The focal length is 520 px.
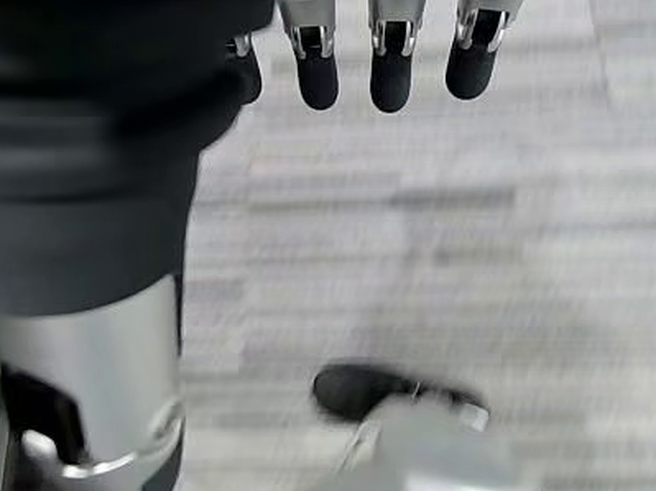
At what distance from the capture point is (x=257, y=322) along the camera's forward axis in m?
0.599

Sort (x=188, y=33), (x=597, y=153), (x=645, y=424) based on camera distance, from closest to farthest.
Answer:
(x=188, y=33)
(x=645, y=424)
(x=597, y=153)

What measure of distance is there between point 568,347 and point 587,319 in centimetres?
3.7

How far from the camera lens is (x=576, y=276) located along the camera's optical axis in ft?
1.843

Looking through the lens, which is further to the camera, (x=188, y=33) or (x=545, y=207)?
(x=545, y=207)

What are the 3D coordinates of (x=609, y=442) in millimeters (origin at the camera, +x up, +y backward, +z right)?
(-198, -524, 283)

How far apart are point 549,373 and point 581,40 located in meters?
0.402

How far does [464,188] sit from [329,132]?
0.587 ft

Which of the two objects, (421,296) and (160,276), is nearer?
(160,276)

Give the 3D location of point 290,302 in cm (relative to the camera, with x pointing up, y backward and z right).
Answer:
(-6.5, -59.8, -4.3)

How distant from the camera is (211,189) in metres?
0.644

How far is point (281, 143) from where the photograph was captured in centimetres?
64.4

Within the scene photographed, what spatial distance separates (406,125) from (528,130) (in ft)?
0.472

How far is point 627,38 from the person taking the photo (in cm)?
61.0

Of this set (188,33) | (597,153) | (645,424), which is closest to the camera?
(188,33)

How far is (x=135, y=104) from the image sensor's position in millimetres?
53

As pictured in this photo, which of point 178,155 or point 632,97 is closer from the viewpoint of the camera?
point 178,155

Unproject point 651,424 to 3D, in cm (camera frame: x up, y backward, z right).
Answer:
(-18.0, -52.2, 32.7)

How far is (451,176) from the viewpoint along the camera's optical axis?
1.981ft

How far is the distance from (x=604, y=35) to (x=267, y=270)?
0.501 metres

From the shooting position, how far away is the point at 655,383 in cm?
53.0

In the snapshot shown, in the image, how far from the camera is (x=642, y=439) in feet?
1.709

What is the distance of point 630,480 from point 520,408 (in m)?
0.120
